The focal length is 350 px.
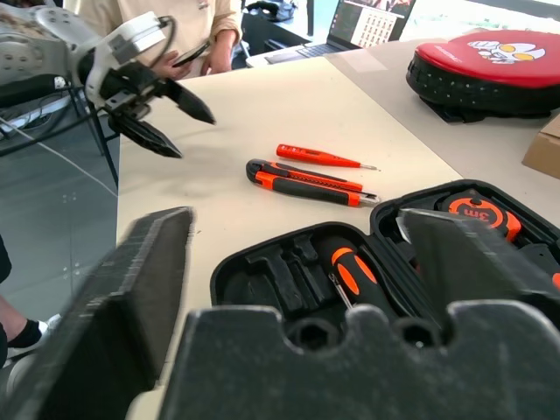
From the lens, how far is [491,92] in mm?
455

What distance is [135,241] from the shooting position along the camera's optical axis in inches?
2.85

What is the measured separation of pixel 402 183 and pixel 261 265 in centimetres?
20.1

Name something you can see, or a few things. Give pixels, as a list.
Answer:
- person (176,26)

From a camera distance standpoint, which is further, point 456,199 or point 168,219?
point 456,199

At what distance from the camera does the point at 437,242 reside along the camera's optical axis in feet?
0.283

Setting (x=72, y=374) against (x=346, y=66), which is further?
(x=346, y=66)

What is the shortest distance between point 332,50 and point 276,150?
96.3cm

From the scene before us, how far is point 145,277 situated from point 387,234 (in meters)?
0.275

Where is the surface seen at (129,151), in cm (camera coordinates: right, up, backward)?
(-20.0, 7.6, -46.8)

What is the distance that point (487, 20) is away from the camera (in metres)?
0.899

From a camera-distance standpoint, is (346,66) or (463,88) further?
(346,66)

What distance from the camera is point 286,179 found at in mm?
385

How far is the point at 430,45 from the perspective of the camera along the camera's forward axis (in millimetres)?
523

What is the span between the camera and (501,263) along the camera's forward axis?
0.214 ft

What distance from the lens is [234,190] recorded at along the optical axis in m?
0.400

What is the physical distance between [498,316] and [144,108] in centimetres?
41.2

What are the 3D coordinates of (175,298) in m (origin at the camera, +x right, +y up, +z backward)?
(-0.025, -0.022, -0.085)
